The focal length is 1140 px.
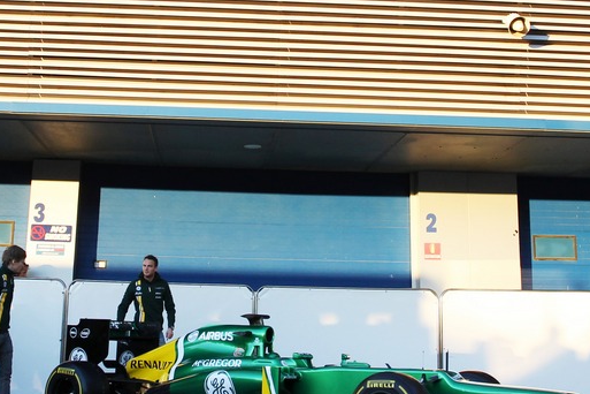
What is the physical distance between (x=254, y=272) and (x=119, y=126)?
3.60 metres

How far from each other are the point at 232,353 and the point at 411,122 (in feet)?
15.6

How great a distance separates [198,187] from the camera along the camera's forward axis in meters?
17.3

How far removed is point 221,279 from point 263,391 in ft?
22.4

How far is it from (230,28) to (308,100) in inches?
52.7

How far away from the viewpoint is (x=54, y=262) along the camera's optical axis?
16.4 meters

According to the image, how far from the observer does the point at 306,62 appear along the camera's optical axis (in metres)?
14.2

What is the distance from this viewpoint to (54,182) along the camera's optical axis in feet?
54.9

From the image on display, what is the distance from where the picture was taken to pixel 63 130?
1479cm

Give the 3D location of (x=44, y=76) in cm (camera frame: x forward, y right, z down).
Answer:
(1391, -310, -149)

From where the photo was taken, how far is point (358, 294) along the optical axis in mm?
15583

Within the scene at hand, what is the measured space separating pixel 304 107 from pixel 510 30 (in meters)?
2.83

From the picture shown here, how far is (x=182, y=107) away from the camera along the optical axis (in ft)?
46.1

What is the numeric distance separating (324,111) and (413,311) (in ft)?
10.5

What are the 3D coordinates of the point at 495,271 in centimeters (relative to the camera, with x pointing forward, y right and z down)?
(1685, 292, 107)

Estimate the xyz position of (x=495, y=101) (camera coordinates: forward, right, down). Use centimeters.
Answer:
(1434, 252, -120)

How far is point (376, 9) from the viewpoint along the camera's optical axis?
14253mm

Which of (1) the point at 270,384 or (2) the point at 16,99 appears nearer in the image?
(1) the point at 270,384

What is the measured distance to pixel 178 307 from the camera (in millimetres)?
15448
